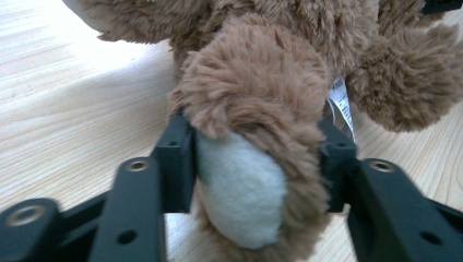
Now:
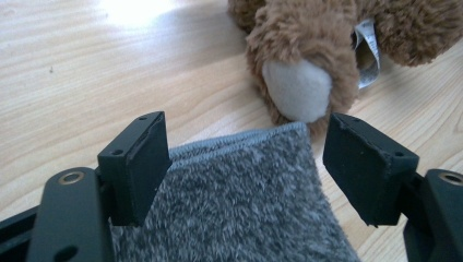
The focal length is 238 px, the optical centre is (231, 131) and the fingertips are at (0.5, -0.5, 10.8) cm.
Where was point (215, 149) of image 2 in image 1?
out of view
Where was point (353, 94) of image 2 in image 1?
[321, 209]
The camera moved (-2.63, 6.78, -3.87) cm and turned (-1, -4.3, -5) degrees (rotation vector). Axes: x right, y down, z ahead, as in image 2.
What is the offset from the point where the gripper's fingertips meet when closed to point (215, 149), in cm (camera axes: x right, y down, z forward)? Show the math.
Same point in image 1: out of view, so can't triangulate
Depth ≈ 14.6 cm
Right of the camera = (x - centre x) · depth / focal length = (215 - 231) · 14.6 / 238 = -1.0 cm
Down from the camera = (y - centre y) · depth / focal length = (149 - 131) · 14.6 / 238 = 1.1 cm
From the fingertips = (right, down, depth) - fingertips = (-1.0, 1.1, 14.6) - (0.5, -0.5, 10.8) = (-1.5, 1.6, 3.8) cm
Between the fingers? no
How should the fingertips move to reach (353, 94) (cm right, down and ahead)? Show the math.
Same point in image 1: (321, 209)
Lens distortion: small
Without the rotation = (321, 209) rotated by (1, 4.3, 5) degrees = (334, 215)
Parallax in y = 215 - 94 = 121 px
Pixels from centre = 215 - 131 = 84 px
Depth = (focal length · move down - pixels from centre · move ahead) / parallax = (238 · 6.78 - 84 · (-3.87)) / 121 = (1613.64 - (-325.08)) / 121 = 1938.72 / 121 = 16.0 cm
Right of the camera = (x - centre x) · depth / focal length = (353 - 231) · 16.0 / 238 = 8.2 cm
Down from the camera = (y - centre y) · depth / focal length = (94 - 131) · 16.0 / 238 = -2.5 cm
From the fingertips = (right, down, depth) - fingertips = (8.2, -2.5, 16.0) - (0.5, -0.5, 10.8) = (7.7, -2.0, 5.2) cm
Between the fingers? no
